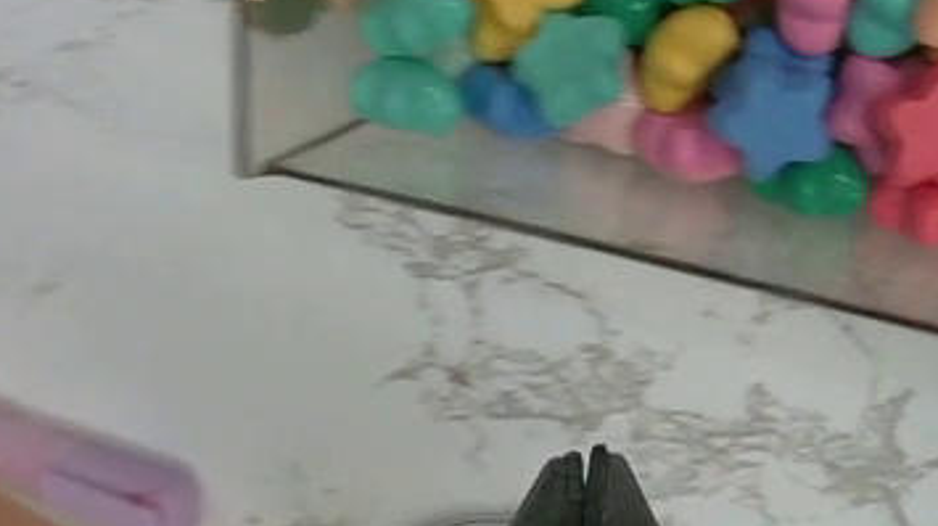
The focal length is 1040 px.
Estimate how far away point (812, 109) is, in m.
0.20
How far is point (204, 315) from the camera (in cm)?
28.9
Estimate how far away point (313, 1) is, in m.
0.20
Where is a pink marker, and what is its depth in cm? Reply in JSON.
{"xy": [101, 485], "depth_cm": 30.4}
